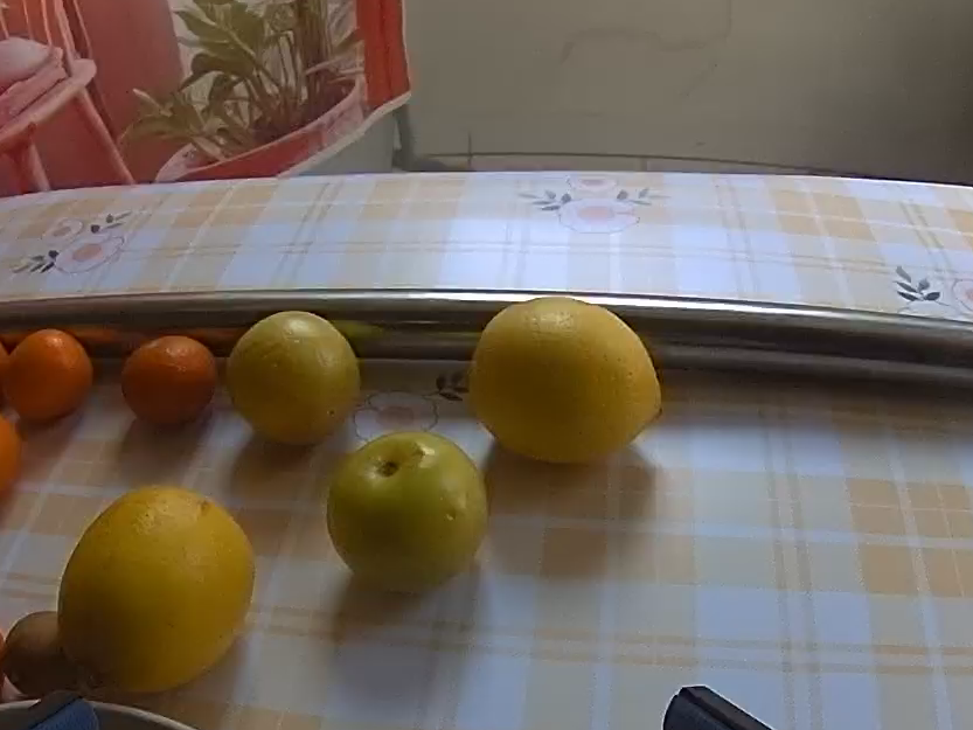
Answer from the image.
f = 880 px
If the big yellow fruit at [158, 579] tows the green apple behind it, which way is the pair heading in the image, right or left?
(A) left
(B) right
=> A
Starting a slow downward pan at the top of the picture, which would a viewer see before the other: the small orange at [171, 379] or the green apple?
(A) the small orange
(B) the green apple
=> A
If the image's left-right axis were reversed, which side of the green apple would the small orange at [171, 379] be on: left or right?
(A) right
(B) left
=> A
